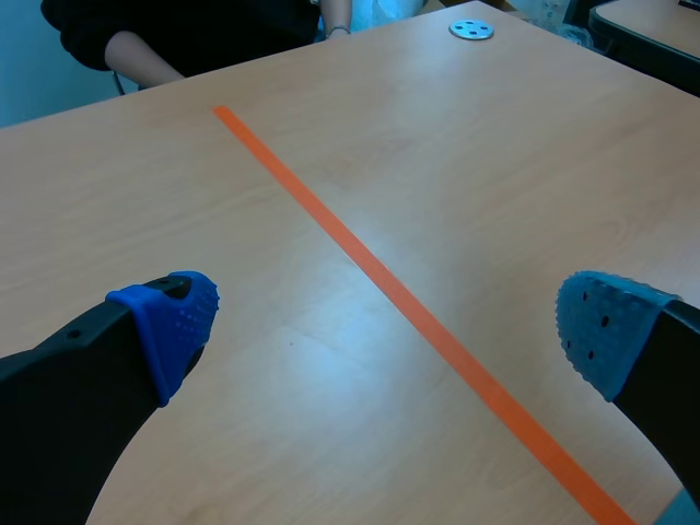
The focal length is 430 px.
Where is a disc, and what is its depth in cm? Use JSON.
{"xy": [471, 30], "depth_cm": 73.4}
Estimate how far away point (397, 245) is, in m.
0.413
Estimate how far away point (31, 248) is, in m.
0.395
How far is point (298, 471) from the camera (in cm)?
28.3
